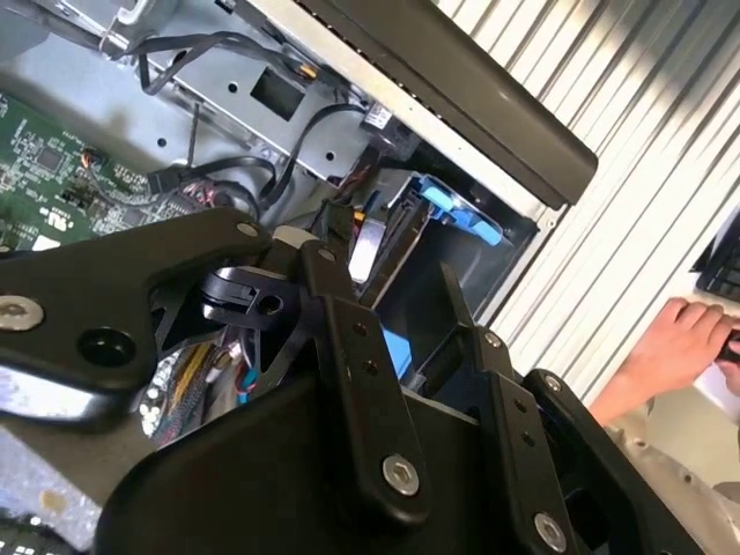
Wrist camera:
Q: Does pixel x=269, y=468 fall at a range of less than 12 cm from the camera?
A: yep
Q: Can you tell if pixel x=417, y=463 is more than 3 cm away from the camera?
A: yep
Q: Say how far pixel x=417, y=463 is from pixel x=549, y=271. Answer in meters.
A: Looks like 0.398 m.
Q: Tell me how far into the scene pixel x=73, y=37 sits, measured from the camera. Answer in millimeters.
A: Close to 183 mm.
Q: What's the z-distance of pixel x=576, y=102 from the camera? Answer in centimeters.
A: Close to 39.2 cm.
